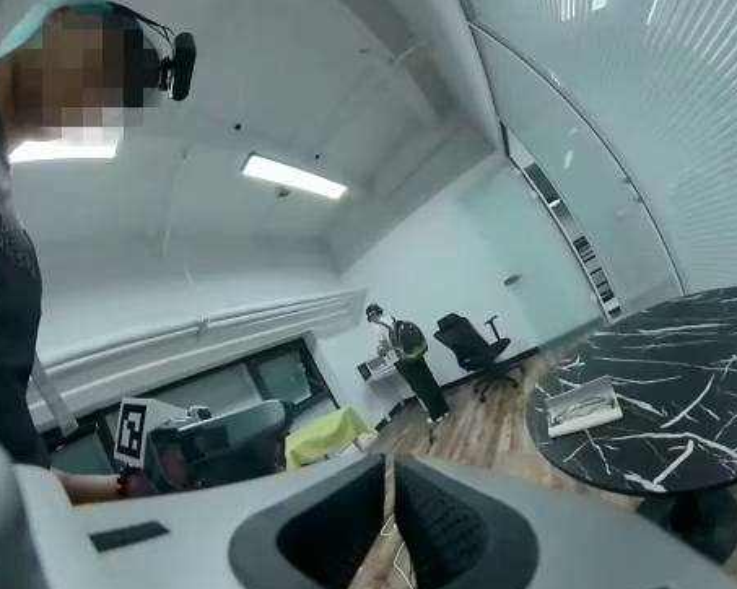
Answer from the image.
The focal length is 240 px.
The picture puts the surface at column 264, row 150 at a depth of 2.30m.
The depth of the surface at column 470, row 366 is 2.58m.
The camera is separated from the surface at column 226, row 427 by 0.18m.
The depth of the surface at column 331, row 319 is 3.74m.
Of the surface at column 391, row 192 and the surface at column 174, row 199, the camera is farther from the surface at column 391, row 192.
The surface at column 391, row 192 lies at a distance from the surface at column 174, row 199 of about 2.84m.
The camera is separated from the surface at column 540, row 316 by 2.63m.
